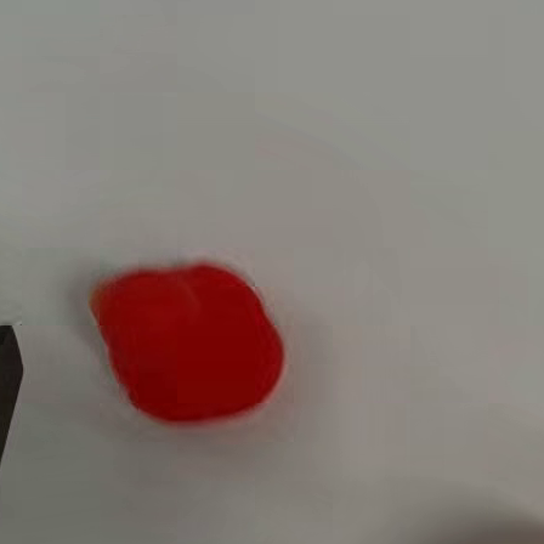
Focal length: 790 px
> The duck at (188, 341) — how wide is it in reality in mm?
My estimate is 47 mm.
